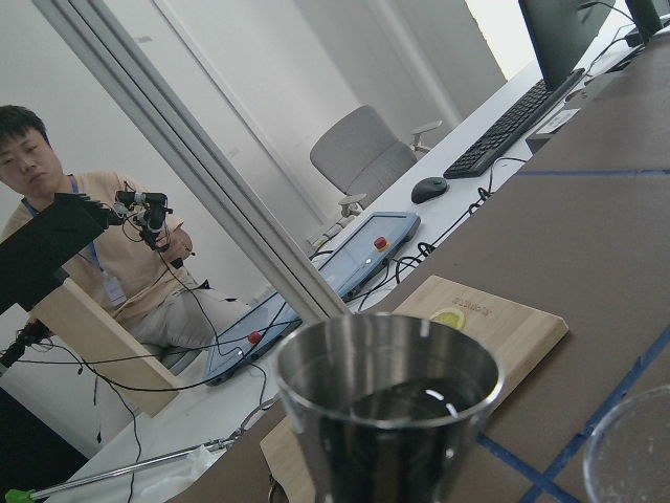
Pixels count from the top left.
Prompt: What's the depth of the spot at (659,93) in this frame in meters? Round it. Answer in JSON.
Response: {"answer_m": 0.73}

Prompt: What's the camera depth reading for the spot at (531,181) in meters? Round it. Answer in JSON.
Response: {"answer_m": 0.77}

Prompt: What distance is the spot at (156,424) from the camera at in meters? Round it. Answer in JSON.
Response: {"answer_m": 1.21}

